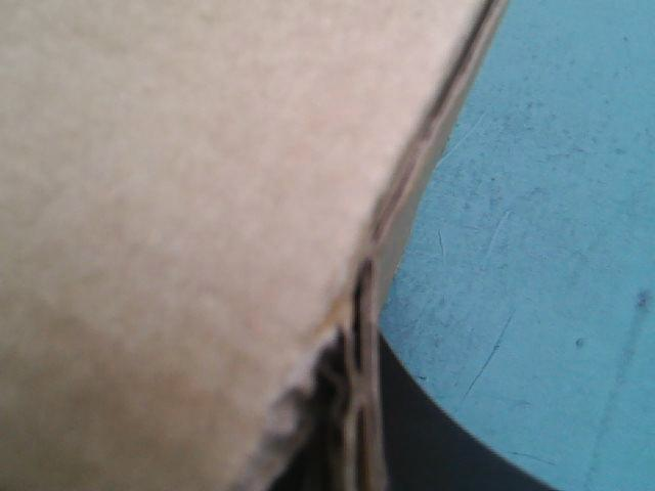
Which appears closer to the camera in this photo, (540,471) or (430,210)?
(540,471)

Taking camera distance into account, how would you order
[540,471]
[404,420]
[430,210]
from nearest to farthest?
[404,420] → [540,471] → [430,210]

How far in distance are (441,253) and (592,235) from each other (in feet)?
0.241

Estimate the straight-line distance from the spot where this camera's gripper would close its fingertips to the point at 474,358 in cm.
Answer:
13.2

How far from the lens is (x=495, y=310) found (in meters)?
0.238

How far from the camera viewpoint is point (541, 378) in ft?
0.750

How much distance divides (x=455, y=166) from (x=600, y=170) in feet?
0.237

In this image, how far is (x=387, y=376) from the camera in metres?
0.091

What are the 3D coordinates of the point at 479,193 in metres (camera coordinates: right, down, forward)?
(0.077, -0.014, 0.256)

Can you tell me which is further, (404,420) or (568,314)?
(568,314)

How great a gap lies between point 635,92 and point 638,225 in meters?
0.075

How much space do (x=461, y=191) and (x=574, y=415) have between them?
11.3 cm

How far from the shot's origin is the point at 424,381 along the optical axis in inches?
9.02

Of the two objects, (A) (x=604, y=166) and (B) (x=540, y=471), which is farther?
(A) (x=604, y=166)

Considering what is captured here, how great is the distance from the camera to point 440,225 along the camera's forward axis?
0.252 meters

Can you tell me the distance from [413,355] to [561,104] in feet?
0.506

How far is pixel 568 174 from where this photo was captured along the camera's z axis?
25.8cm

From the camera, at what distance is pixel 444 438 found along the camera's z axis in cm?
7.3

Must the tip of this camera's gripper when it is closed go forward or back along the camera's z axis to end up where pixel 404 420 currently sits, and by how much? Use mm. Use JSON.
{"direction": "back", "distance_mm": 46}

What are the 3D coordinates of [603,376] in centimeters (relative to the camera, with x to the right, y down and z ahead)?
(12.4, 7.0, 22.8)

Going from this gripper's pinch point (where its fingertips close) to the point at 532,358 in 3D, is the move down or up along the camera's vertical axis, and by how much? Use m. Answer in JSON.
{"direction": "down", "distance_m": 0.030}

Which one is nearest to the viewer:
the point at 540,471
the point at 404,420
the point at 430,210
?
the point at 404,420

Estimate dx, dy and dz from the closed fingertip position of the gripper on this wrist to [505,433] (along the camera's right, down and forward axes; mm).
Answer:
(76, 60, 99)

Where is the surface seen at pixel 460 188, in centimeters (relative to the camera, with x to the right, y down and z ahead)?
(6.8, -1.7, 25.8)

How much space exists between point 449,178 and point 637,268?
0.319 ft

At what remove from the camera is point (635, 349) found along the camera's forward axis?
0.232 metres

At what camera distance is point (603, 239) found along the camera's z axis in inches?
9.76
